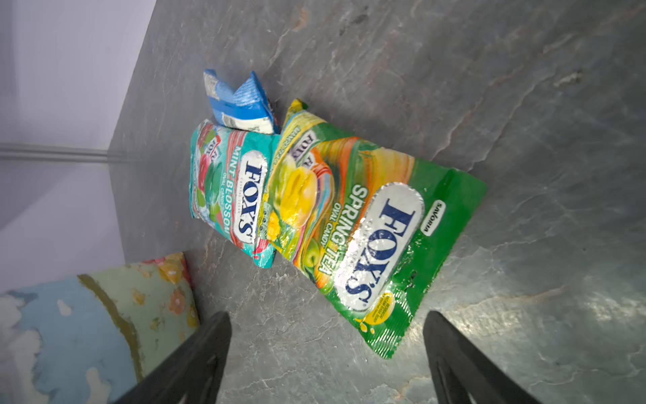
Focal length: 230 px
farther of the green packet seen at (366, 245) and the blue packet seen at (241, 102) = The blue packet.
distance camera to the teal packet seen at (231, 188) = 25 centimeters.
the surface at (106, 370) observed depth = 23 centimeters.
